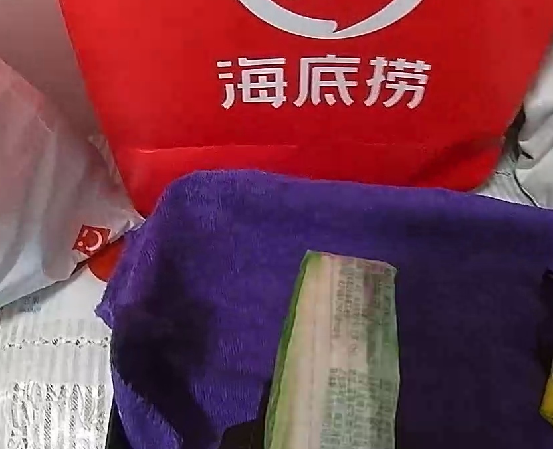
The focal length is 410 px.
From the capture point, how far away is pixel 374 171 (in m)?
0.221

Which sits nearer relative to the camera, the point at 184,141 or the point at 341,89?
the point at 341,89

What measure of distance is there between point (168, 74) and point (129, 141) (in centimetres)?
4.8

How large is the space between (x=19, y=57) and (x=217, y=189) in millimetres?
145

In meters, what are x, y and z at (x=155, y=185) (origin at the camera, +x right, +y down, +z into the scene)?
(-0.069, -0.023, 0.227)

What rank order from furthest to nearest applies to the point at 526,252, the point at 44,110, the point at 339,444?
the point at 526,252
the point at 44,110
the point at 339,444

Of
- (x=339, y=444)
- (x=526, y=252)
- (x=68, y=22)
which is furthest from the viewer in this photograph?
(x=526, y=252)

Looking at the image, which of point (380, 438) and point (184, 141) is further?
point (184, 141)

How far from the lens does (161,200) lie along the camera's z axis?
0.208 metres

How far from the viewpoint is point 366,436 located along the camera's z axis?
0.061 meters

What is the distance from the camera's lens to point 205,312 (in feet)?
0.643

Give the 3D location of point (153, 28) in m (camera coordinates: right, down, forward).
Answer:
(-0.053, -0.085, 0.155)

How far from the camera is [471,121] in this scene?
196 mm

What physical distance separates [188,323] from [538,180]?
9.72 inches

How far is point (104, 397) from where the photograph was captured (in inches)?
6.93

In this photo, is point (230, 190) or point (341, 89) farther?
point (230, 190)

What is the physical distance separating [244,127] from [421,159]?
9.8 centimetres

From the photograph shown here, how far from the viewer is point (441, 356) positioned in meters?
0.182

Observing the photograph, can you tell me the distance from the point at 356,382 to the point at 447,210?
0.536ft

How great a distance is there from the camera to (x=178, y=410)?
0.155 metres

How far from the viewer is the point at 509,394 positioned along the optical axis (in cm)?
16.6

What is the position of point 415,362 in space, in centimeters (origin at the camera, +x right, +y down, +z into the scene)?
(6.7, 6.6, 18.0)

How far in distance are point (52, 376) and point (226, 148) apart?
151 mm
